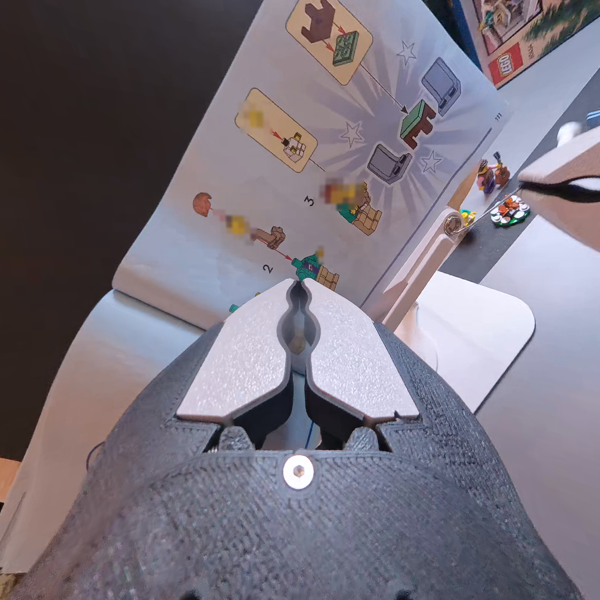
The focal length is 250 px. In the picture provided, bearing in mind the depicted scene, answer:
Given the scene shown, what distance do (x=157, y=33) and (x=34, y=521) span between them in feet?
0.822

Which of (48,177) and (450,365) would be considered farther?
(450,365)

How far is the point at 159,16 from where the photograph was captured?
0.100 meters

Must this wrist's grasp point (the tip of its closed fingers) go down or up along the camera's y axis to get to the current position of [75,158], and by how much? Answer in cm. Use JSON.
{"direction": "up", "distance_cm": 4.9}

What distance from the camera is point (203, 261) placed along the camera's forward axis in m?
0.117

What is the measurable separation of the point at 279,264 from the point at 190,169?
57mm

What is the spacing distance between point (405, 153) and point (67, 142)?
6.08 inches

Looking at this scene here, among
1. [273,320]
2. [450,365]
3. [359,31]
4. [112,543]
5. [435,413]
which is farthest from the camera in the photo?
[450,365]

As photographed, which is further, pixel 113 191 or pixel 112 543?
pixel 113 191

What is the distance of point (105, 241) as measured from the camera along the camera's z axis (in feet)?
0.370

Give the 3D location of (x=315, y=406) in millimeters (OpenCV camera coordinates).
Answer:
(5, 30, 72)

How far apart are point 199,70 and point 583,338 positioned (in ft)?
1.012

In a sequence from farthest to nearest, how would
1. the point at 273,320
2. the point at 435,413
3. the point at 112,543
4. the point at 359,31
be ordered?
1. the point at 359,31
2. the point at 273,320
3. the point at 435,413
4. the point at 112,543

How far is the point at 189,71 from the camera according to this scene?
0.347ft

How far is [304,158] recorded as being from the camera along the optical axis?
0.403ft

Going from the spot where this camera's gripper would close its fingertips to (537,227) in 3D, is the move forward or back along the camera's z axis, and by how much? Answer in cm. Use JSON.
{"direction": "forward", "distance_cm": 10.3}

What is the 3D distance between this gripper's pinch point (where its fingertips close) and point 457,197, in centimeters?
11.0

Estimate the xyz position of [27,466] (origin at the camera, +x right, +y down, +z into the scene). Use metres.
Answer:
(-0.138, 0.084, 0.127)

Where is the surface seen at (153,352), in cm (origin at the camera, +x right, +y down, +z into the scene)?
(-6.5, 2.3, 11.2)

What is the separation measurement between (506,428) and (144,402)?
270 mm

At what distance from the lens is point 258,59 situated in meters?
0.110

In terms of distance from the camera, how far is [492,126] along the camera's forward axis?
0.138 metres

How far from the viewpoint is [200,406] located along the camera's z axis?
0.066 meters

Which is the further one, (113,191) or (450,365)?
(450,365)

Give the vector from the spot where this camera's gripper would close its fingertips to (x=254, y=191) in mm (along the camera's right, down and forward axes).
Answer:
(-21, -42, -26)

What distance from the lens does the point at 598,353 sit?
190 millimetres

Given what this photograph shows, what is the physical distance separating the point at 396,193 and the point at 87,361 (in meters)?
0.169
